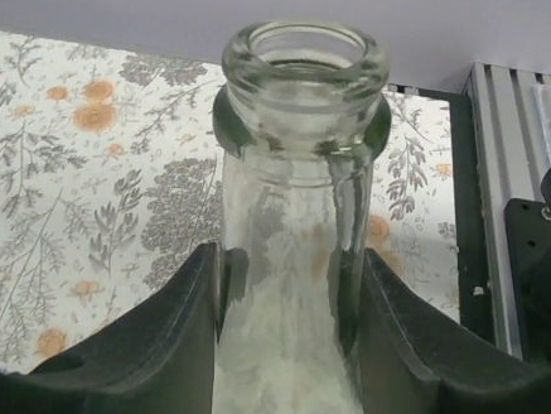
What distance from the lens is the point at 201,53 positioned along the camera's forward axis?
2.176ft

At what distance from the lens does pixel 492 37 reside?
0.59m

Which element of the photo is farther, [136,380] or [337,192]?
[337,192]

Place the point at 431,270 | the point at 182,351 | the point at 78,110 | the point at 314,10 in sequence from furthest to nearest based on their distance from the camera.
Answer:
1. the point at 314,10
2. the point at 78,110
3. the point at 431,270
4. the point at 182,351

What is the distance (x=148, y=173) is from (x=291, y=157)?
388 millimetres

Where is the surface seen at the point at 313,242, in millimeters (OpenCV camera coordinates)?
(9, 8, 124)

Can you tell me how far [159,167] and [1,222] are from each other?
133 millimetres

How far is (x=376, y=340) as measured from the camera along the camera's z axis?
0.11 m

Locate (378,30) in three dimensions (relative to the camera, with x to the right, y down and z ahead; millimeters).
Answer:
(118, -200, 606)

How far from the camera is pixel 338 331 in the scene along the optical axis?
137 mm

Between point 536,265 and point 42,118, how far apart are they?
0.46m

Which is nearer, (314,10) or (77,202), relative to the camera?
(77,202)

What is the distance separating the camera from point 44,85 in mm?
554

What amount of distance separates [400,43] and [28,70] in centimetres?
40.6

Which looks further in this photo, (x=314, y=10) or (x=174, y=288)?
(x=314, y=10)

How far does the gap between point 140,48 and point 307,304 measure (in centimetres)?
60.3

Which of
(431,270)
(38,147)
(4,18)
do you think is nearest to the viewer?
(431,270)

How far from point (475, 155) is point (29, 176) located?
1.370 ft

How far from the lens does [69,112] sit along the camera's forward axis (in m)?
0.53

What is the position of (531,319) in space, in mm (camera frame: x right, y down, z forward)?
(188, 83, 390)

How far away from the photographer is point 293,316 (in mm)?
133

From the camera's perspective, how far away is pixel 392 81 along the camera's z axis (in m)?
0.65

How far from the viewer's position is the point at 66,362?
7.6cm
